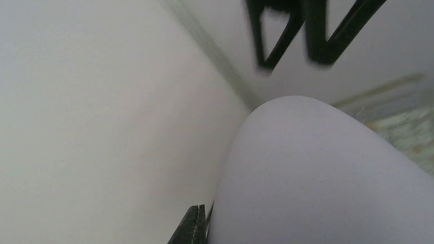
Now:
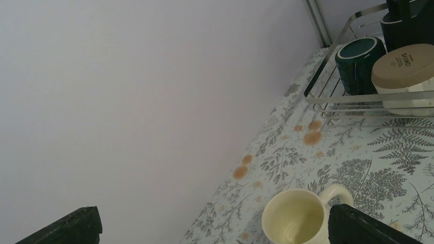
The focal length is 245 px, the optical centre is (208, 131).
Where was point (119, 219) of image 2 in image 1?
out of view
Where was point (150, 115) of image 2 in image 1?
out of view
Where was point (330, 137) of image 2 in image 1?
out of view
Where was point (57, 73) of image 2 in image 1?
out of view
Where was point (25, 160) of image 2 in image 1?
out of view
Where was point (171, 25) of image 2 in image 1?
[87, 180]
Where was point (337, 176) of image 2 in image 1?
out of view
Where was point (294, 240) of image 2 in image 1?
out of view
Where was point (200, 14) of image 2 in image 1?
[125, 157]
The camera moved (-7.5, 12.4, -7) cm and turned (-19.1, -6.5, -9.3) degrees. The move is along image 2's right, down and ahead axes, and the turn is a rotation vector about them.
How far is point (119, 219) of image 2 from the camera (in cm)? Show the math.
Same point in image 1: out of view, so can't triangulate
Depth ≈ 45.5 cm
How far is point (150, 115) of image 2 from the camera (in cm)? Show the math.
Same point in image 1: out of view, so can't triangulate
Depth ≈ 47.2 cm
